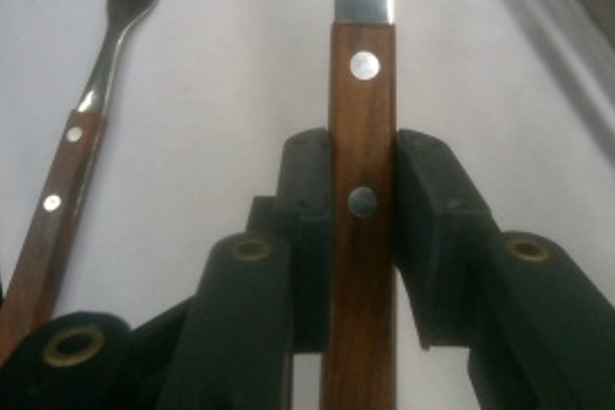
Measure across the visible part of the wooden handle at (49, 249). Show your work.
True size ≈ 1.5 cm
Endpoints: (26, 241), (67, 256)
Size in pixels = √((67 - 26)² + (256 - 241)²) = 44 px
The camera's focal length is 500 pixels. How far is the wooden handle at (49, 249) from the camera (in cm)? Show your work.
Depth = focal length · true size / size in pixels = 500 · 1.5 / 44 = 17.0 cm
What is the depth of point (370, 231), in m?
0.087
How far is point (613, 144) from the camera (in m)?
0.175
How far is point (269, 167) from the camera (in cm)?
18.6
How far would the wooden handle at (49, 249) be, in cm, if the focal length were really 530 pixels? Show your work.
Depth = focal length · true size / size in pixels = 530 · 1.5 / 44 = 18.1 cm
